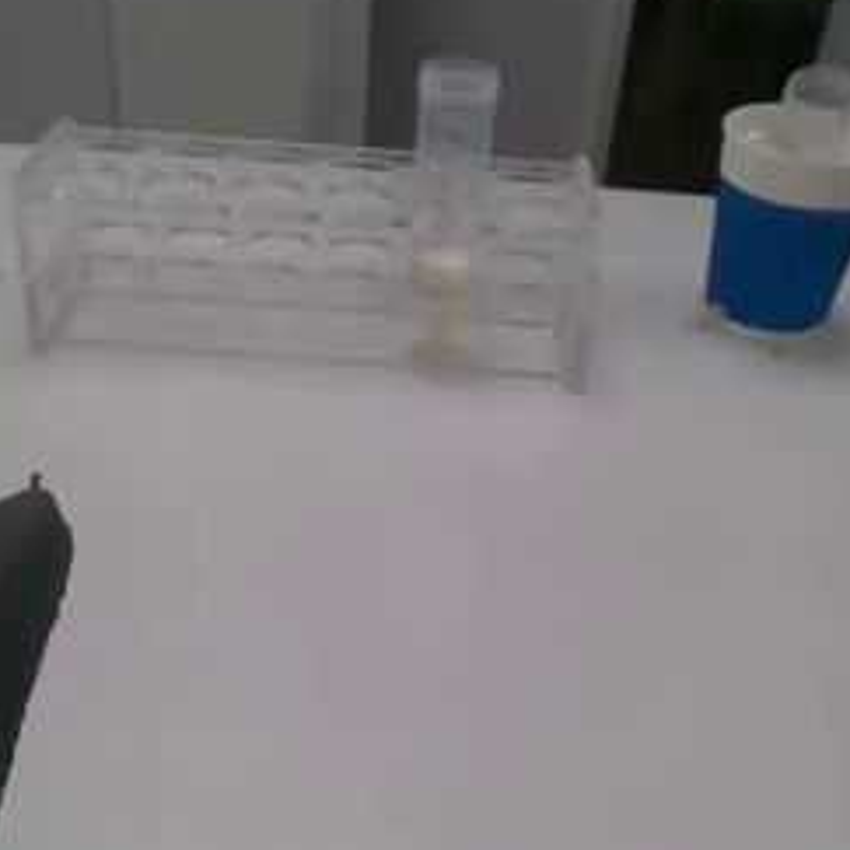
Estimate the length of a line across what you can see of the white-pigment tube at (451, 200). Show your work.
Actual size ≈ 12.3 cm
Edges: (441, 372), (460, 61)
Apparent size = √((460 − 441)² + (372 − 61)²) = 312 px
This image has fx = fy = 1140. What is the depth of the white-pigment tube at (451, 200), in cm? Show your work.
Depth = focal length × actual size / apparent size = 1140 × 12.3 / 312 = 44.9 cm
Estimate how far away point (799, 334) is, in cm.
53.4
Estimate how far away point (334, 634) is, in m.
0.361
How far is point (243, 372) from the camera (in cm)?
48.2
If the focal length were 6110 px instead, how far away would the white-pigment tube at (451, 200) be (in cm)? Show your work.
Depth = focal length × actual size / apparent size = 6110 × 12.3 / 312 = 240.9 cm
